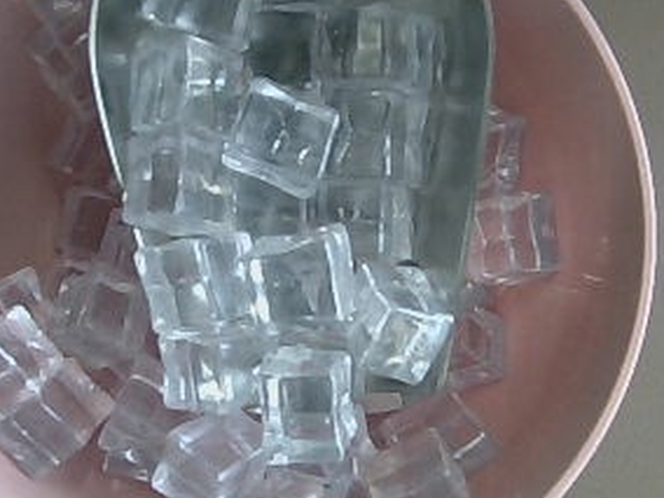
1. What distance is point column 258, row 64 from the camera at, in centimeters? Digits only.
28
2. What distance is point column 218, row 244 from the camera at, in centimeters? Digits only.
27
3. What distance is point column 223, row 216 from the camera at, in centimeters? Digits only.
27
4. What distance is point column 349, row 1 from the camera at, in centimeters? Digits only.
28
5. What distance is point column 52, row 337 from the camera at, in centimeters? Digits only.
29
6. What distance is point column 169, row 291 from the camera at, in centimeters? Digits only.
27
